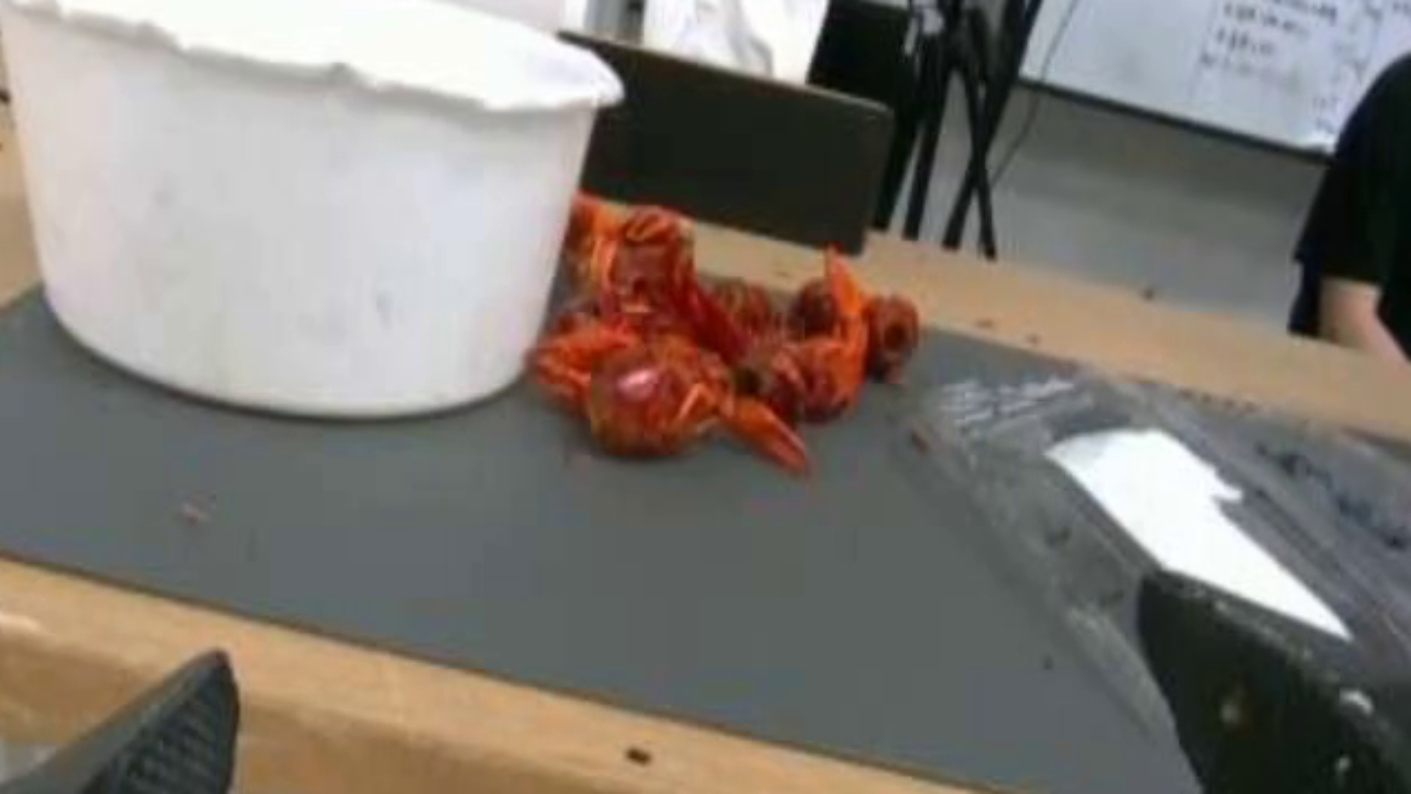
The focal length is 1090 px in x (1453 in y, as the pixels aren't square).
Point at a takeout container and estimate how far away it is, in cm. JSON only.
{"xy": [304, 179], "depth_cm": 32.3}
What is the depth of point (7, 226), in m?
0.47
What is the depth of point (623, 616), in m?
0.30
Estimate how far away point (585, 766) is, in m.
0.25
